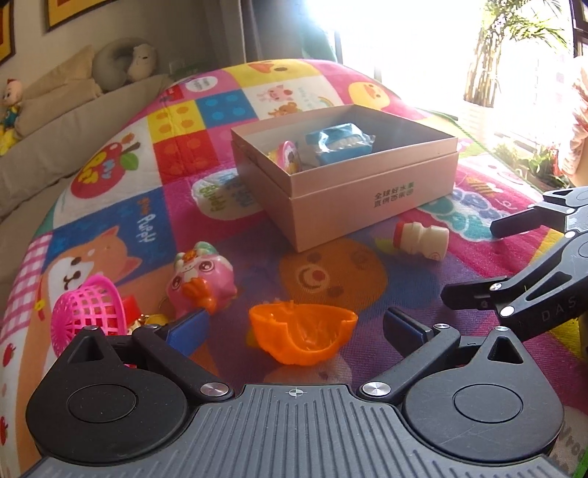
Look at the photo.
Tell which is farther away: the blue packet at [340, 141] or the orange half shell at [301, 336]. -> Farther: the blue packet
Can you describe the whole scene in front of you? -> A table covered with a brightly coloured, cartoon-patterned cloth holds an open pink box with packets inside, along with several small plastic items, including an orange scalloped piece and a pink toy. My black gripper reaches in from the bottom, and another black robotic gripper is visible on the right. Behind the table are a beige sofa with cushions and a bright window with plants.
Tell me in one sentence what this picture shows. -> It shows my gripper over a table with a colourful patterned cloth, where small plastic toys lie around an open pink box and a second black gripper comes in from the right.
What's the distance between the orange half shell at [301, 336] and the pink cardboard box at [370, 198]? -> I get 0.136 m.
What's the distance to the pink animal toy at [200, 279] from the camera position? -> Somewhere near 0.162 m.
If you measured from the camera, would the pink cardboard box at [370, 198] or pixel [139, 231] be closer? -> Pretty sure it's the pink cardboard box at [370, 198].
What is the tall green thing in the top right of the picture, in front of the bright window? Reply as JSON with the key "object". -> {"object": "potted plant"}
